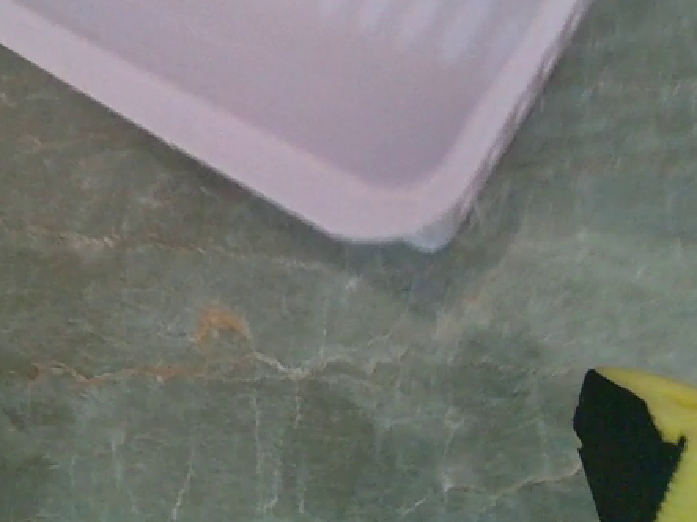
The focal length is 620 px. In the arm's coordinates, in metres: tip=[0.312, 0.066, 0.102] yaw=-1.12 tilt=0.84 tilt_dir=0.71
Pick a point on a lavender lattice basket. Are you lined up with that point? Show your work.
Lavender lattice basket: pixel (395, 213)
Where the gripper would land if lowered straight down: (363, 400)
Offset right in the picture ≈ 0.020 m
Offset up in the picture ≈ 0.030 m
Picture right, in the arm's axes = (cos(yaw), sin(yaw)) = (cos(-1.12), sin(-1.12)) = (0.436, -0.900)
Picture up, in the arm's axes = (-sin(yaw), cos(yaw)) = (0.900, 0.436)
Move = offset right · picture right + offset up · picture up = 0.020 · (0.436, -0.900) + 0.030 · (0.900, 0.436) = (0.036, -0.005) m
Goal = tip + move = (0.312, 0.066) + (0.036, -0.005) = (0.348, 0.061) m
Distance to move = √(0.036² + (-0.005)²) = 0.036 m
Lined up (within 0.02 m)? 0.036 ≥ 0.02, so no
